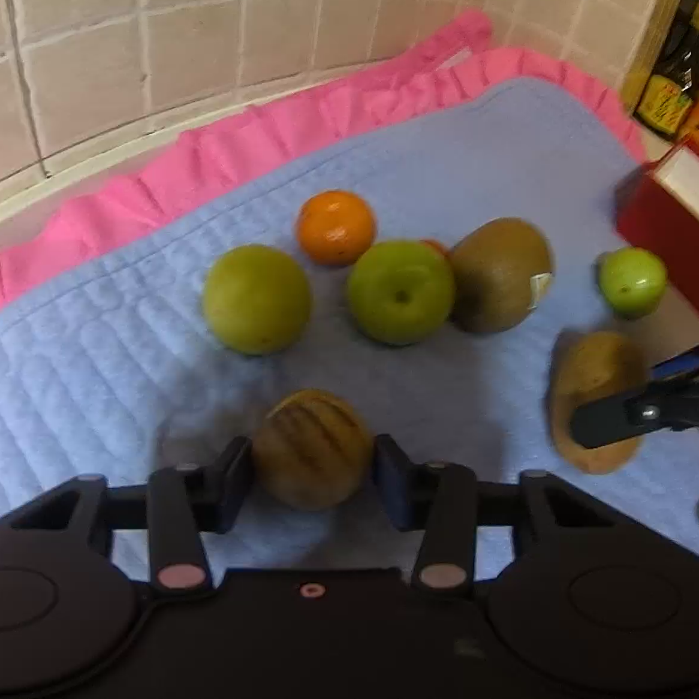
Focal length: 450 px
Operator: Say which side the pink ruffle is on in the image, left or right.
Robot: left
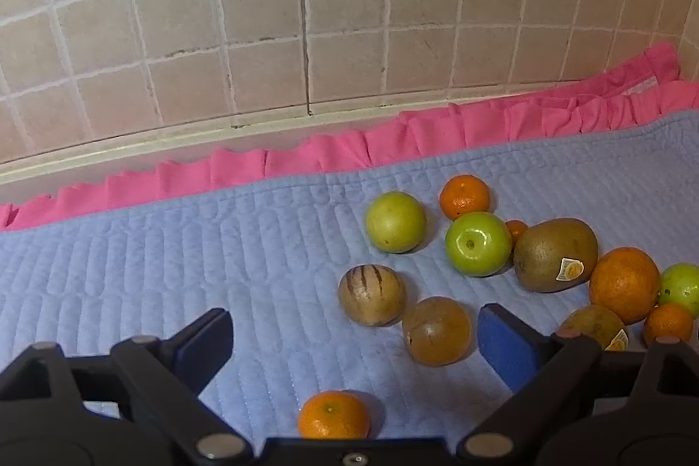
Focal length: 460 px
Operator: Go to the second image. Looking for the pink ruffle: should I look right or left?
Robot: right
